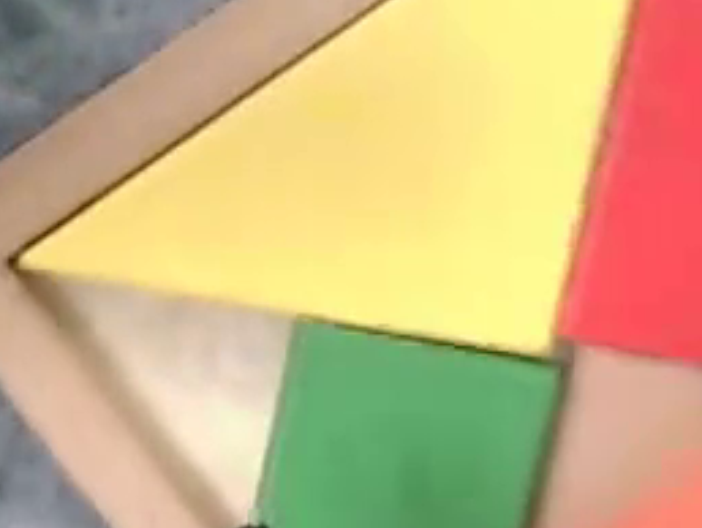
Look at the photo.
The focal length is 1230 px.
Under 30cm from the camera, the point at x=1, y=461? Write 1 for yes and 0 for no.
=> 1
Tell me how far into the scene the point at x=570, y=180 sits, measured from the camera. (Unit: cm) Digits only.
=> 15.9
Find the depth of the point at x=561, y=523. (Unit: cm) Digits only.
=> 16.8
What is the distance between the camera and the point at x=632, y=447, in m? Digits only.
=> 0.168
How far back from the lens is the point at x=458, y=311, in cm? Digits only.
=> 16.0
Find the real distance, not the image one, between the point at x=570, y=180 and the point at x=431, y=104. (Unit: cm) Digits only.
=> 2.1
